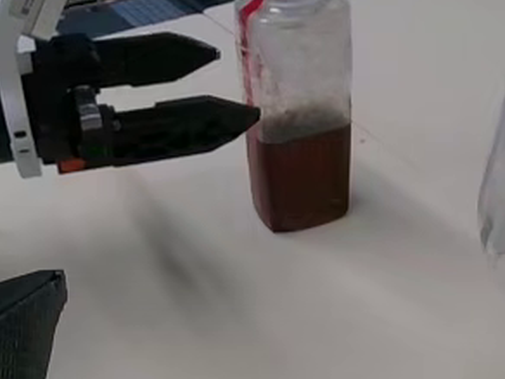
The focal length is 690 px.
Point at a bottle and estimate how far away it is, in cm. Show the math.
Pixel: (294, 23)
Opposite edges: (244, 88), (349, 79)
Span in pixels = √((349 − 244)² + (88 − 79)²) = 105 px
True span ≈ 5.6 cm
Distance from the camera = focal length × true span ÷ span in pixels = 690 × 5.6 ÷ 105 = 36.8 cm
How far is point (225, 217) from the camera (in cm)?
41.7
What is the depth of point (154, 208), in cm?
43.1
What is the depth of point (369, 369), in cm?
31.2
